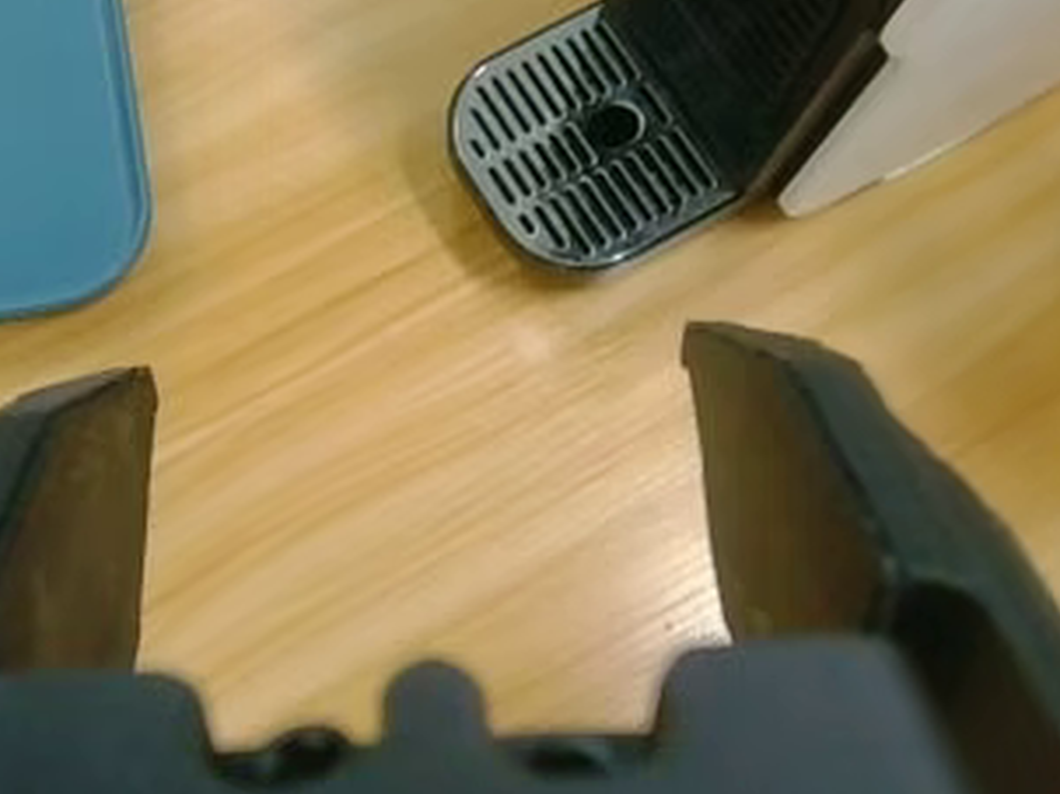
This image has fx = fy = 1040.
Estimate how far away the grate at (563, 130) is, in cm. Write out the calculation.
True size ≈ 8.0 cm
Opposite edges: (510, 49), (643, 250)
Apparent size = sqrt((643 - 510)^2 + (250 - 49)^2) = 241 px
Distance = focal length * true size / apparent size = 1040 * 8.0 / 241 = 34.5 cm
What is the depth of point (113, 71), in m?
0.35
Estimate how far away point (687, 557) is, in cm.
32.9
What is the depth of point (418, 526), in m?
0.33
